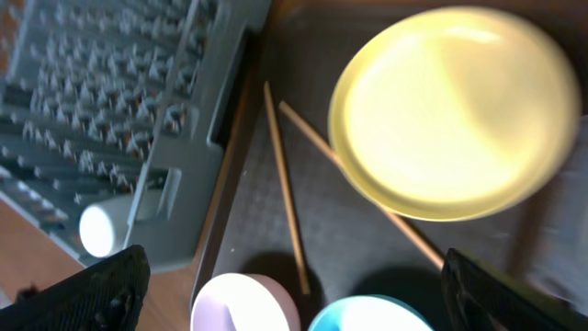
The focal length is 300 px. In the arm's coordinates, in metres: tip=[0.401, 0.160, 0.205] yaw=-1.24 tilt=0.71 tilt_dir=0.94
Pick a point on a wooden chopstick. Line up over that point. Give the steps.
Wooden chopstick: pixel (424, 244)
Going straight down, the gripper lands at: (388, 228)
Error right in the picture ≈ 0.031 m
Error up in the picture ≈ -0.013 m
Picture right, in the arm's axes = (cos(yaw), sin(yaw)) = (cos(-1.24), sin(-1.24)) = (0.325, -0.946)
Picture up, in the arm's axes = (-sin(yaw), cos(yaw)) = (0.946, 0.325)
Move = error right · picture right + error up · picture up = 0.031 · (0.325, -0.946) + (-0.013) · (0.946, 0.325) = (-0.002, -0.034) m
New position = tip + move = (0.401, 0.160) + (-0.002, -0.034) = (0.399, 0.126) m
Distance to move = √((-0.002)² + (-0.034)²) = 0.034 m
Lined up before moving (within 0.02 m)? 0.034 ≥ 0.02, so no
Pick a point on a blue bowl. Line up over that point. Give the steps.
Blue bowl: pixel (362, 312)
Going straight down, the gripper lands at: (388, 228)
Error right in the picture ≈ -0.022 m
Error up in the picture ≈ -0.075 m
Picture right, in the arm's axes = (cos(yaw), sin(yaw)) = (cos(-1.24), sin(-1.24)) = (0.325, -0.946)
Picture up, in the arm's axes = (-sin(yaw), cos(yaw)) = (0.946, 0.325)
Move = error right · picture right + error up · picture up = -0.022 · (0.325, -0.946) + (-0.075) · (0.946, 0.325) = (-0.078, -0.004) m
New position = tip + move = (0.401, 0.160) + (-0.078, -0.004) = (0.323, 0.156) m
Distance to move = √((-0.078)² + (-0.004)²) = 0.078 m
Lined up before moving (within 0.02 m)? 0.078 ≥ 0.02, so no
